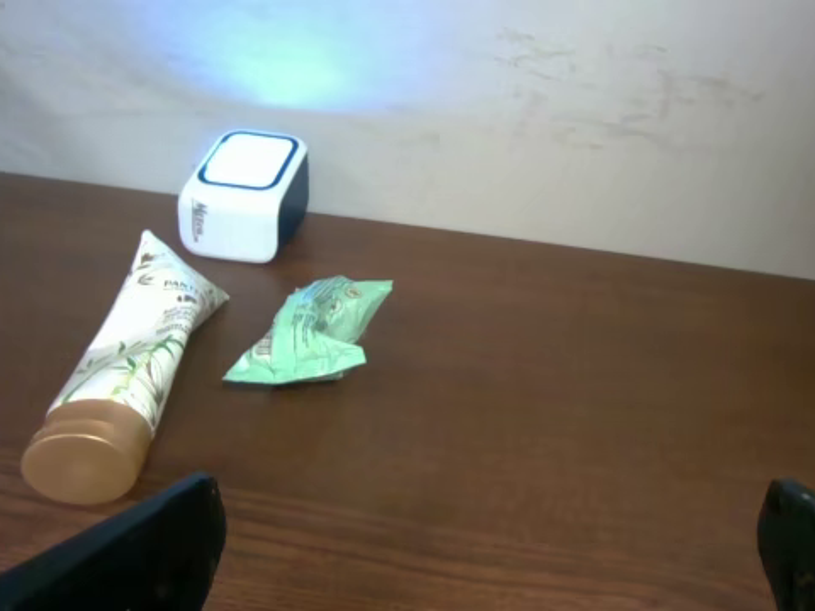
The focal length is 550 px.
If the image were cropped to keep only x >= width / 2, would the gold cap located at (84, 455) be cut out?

yes

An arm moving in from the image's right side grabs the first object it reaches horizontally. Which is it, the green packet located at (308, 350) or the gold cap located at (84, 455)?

the green packet

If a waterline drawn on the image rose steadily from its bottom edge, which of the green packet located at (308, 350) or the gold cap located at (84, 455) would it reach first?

the gold cap

